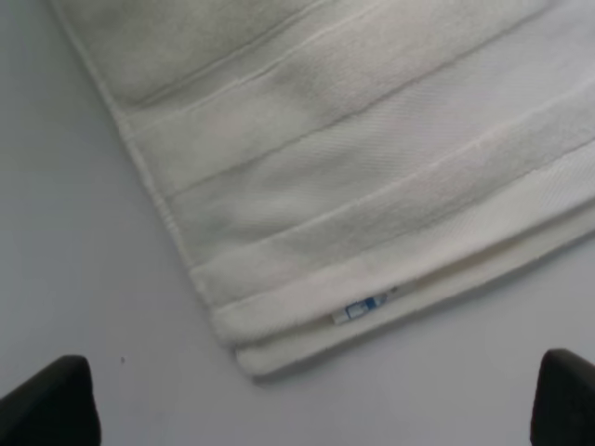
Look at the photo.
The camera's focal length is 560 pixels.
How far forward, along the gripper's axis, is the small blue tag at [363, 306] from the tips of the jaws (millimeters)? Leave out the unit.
91
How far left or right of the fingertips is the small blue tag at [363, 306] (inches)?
right 0.8
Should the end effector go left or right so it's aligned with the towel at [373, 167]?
right
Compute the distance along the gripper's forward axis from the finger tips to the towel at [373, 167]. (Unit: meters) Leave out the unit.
0.105
